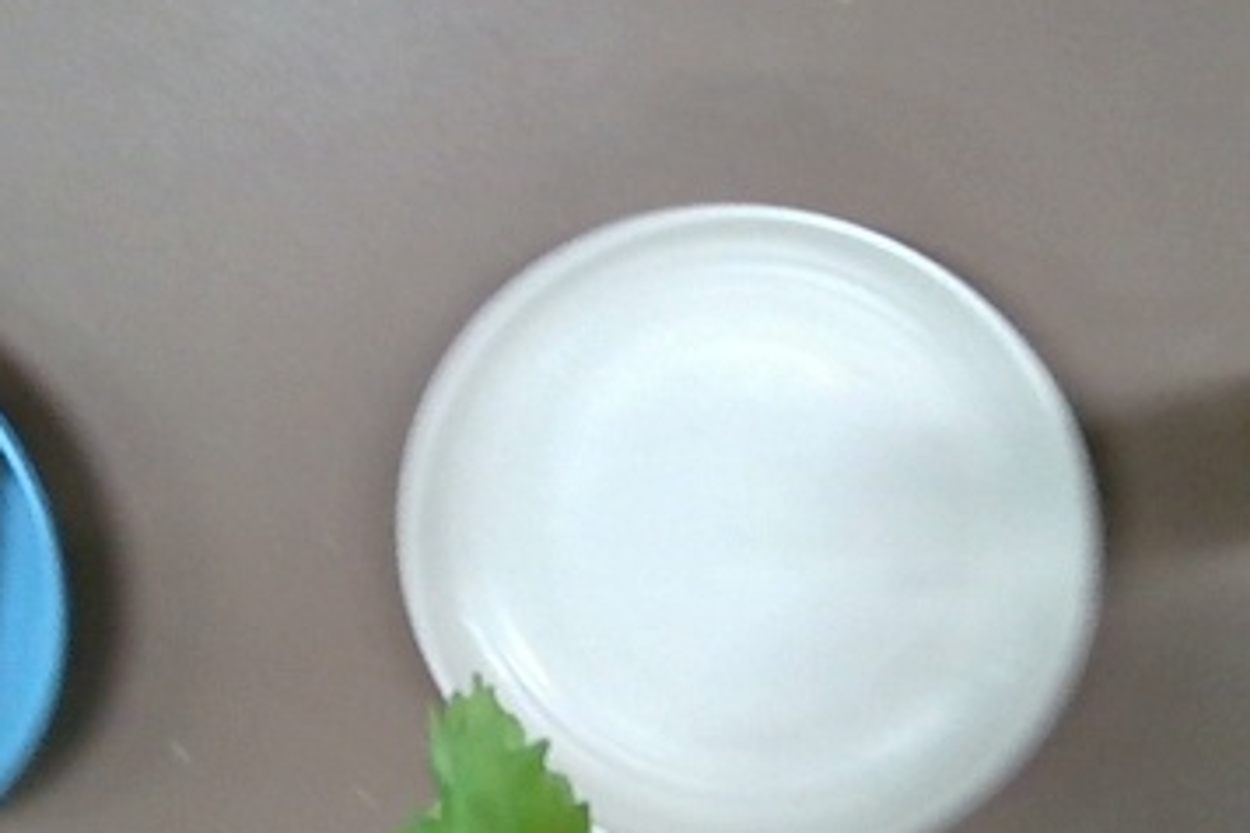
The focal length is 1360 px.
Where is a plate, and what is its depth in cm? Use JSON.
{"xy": [754, 505], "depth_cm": 41.5}
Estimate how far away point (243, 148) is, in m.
0.42
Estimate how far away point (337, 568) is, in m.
0.45
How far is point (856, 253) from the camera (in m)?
0.38
